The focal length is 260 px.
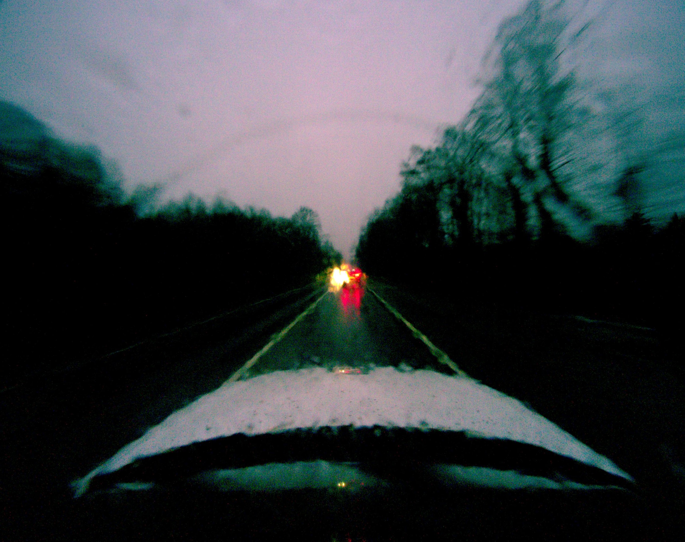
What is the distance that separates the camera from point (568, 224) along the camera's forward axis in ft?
40.2

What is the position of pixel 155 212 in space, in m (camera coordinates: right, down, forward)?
(-16.68, -4.84, 22.24)

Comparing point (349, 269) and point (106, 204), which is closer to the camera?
point (106, 204)

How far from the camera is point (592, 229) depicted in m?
12.8

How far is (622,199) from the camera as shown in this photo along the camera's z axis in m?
14.0

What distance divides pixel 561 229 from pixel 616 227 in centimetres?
204

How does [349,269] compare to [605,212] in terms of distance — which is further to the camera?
[349,269]

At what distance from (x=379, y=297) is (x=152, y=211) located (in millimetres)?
21026

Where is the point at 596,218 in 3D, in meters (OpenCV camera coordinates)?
(11.97, -2.42, 12.30)

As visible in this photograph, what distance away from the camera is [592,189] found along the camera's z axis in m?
13.4

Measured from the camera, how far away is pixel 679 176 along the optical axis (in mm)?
12904

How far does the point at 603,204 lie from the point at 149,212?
3138 cm

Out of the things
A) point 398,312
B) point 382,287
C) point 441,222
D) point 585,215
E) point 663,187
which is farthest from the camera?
point 441,222

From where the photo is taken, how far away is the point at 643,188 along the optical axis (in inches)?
544

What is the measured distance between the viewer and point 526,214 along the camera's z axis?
1504 centimetres

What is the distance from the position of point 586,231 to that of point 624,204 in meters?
4.54

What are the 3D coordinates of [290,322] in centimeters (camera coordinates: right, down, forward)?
(-167, 152, 751)

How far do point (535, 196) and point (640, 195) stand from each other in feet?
18.5

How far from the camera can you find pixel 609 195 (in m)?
12.9

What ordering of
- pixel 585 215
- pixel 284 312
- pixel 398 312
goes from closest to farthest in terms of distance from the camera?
1. pixel 398 312
2. pixel 284 312
3. pixel 585 215

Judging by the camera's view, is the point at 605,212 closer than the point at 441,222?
Yes

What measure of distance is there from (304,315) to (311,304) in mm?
1847

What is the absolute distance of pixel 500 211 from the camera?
1541 centimetres
